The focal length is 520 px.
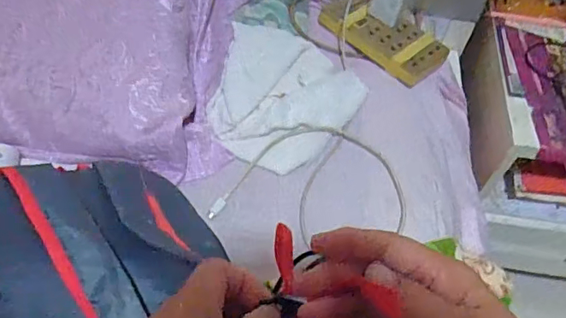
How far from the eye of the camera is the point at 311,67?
0.682 meters

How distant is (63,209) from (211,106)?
24.9 cm

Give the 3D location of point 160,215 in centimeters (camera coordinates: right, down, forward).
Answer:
(-11.7, 5.4, 50.0)

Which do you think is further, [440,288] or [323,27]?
[323,27]

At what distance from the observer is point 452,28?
2.767 ft

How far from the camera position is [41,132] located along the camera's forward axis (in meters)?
0.603

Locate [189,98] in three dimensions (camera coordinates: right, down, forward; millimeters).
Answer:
(-111, -71, 620)

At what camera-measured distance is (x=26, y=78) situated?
0.595 meters

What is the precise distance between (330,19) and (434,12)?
18.1 centimetres

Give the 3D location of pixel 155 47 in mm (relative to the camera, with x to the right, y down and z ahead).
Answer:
(-149, -130, 612)

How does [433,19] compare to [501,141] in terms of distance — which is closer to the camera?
[501,141]

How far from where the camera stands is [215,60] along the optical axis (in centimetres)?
67.8

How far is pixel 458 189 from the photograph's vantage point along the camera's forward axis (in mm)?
693

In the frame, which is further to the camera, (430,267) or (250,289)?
(250,289)

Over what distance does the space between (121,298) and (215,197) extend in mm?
202

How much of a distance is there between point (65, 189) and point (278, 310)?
0.885 feet

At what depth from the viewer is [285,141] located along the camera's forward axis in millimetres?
645

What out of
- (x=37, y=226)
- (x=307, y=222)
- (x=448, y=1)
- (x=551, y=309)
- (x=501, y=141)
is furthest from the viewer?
(x=551, y=309)

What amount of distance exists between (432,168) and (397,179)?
0.059m

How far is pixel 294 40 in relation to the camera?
2.298 ft

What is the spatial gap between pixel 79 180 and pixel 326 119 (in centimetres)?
30.1

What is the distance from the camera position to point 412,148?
662 millimetres

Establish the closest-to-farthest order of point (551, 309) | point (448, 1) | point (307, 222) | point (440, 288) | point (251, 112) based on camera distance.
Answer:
point (440, 288) < point (307, 222) < point (251, 112) < point (448, 1) < point (551, 309)
